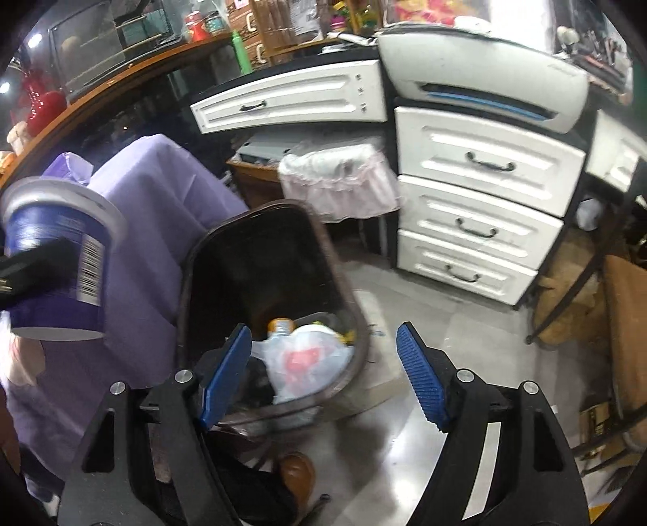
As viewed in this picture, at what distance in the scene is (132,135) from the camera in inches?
52.75

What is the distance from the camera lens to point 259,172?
879 millimetres

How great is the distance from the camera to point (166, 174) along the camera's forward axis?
280mm

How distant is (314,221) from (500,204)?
1.435 feet

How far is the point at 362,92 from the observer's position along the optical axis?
0.45 meters

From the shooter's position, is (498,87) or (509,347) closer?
(498,87)

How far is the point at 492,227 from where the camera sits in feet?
1.63

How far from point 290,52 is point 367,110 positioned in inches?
15.80

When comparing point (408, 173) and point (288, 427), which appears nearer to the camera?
point (288, 427)

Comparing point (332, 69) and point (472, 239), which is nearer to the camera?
point (332, 69)

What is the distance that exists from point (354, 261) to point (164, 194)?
78.6 centimetres

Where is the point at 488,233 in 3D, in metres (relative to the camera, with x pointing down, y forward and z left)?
(-0.070, 0.517, -0.409)

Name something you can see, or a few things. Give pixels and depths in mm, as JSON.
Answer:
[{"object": "bottle", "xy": [279, 326], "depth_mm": 508}, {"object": "white plastic bag", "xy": [307, 364], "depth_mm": 413}]

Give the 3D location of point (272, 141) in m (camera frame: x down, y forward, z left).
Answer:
(-0.468, 0.879, 0.198)

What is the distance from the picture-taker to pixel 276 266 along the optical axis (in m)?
0.46

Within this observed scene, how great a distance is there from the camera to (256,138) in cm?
92.8

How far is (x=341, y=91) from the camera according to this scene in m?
0.47

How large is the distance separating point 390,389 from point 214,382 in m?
0.56
